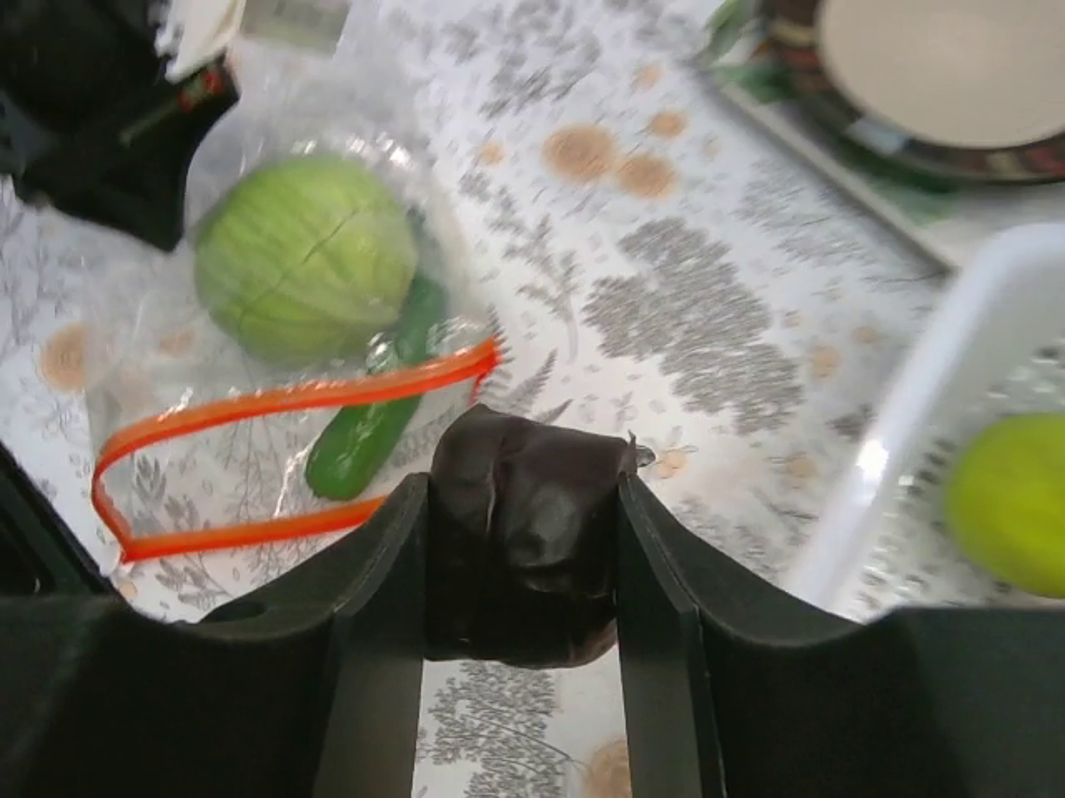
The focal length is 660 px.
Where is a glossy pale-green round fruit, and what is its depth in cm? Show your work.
Pixel: (305, 250)
Endpoints: (232, 335), (382, 185)
Span in pixels = √((382 - 232)² + (335 - 185)²) = 212 px
True span ≈ 9.7 cm
Distance = focal length · true span / span in pixels = 660 · 9.7 / 212 = 30.2 cm
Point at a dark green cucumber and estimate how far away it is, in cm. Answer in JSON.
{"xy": [353, 448], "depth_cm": 30.1}
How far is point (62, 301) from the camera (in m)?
0.365
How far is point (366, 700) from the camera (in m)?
0.073
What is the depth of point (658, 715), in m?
0.081
